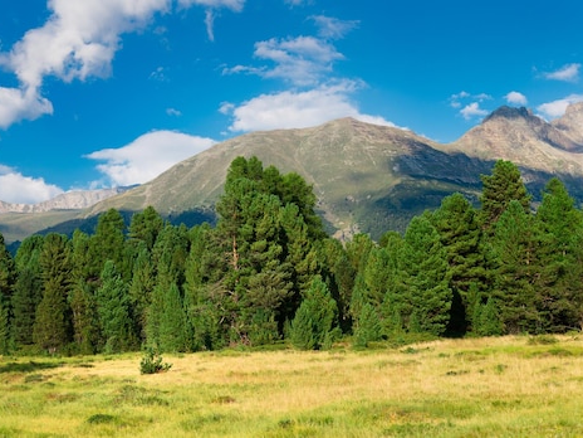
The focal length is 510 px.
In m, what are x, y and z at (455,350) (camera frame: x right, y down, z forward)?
(11.87, 9.51, 36.63)

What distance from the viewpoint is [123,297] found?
66.5 meters

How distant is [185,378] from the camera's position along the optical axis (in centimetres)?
3211

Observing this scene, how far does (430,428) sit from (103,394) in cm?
1806

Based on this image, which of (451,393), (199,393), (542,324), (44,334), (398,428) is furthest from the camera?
(44,334)

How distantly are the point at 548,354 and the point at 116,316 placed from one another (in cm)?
5213

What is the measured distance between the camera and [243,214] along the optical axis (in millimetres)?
55979

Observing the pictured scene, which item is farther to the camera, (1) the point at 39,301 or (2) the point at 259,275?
(1) the point at 39,301

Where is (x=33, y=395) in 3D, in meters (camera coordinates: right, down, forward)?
(-13.68, 9.36, 26.99)

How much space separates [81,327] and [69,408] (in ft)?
164

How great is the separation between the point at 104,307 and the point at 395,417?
2237 inches

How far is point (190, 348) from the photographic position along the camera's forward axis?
53391 millimetres

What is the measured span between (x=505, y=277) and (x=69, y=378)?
38751 millimetres

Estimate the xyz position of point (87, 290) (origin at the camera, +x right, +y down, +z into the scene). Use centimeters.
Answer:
(-2881, 1004, 7184)

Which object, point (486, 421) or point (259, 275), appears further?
point (259, 275)

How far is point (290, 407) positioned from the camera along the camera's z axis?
20.1m

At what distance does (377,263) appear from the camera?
6021 centimetres

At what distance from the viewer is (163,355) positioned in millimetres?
49435

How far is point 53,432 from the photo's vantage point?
16.7 meters

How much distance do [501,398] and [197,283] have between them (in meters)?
48.0

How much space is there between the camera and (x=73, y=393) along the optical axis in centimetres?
2735

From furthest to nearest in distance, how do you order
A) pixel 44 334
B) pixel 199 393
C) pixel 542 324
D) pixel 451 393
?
pixel 44 334, pixel 542 324, pixel 199 393, pixel 451 393
